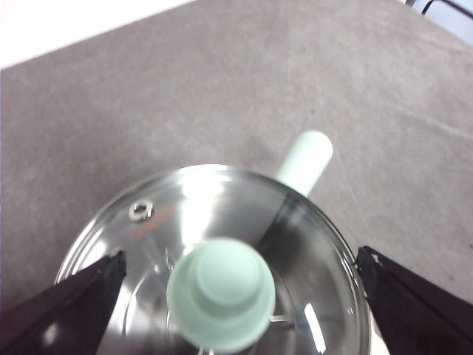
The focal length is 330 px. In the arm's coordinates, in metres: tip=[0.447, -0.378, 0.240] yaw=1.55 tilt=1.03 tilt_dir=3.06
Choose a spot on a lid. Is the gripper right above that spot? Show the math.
Lid: pixel (215, 259)
Spot straight below the gripper: (239, 280)
Gap right in the picture ≈ -0.011 m
Gap up in the picture ≈ 0.009 m
Picture right, in the arm's axes = (cos(yaw), sin(yaw)) = (cos(1.55), sin(1.55)) = (0.021, 1.000)
Picture up, in the arm's axes = (-sin(yaw), cos(yaw)) = (-1.000, 0.021)
Move = gap right × picture right + gap up × picture up = -0.011 × (0.021, 1.000) + 0.009 × (-1.000, 0.021) = (-0.009, -0.011) m
Target = tip + move = (0.447, -0.378) + (-0.009, -0.011) = (0.438, -0.389) m
Length of the move = √((-0.009)² + (-0.011)²) = 0.014 m
Lined up (within 0.02 m)? 0.014 < 0.02, so yes
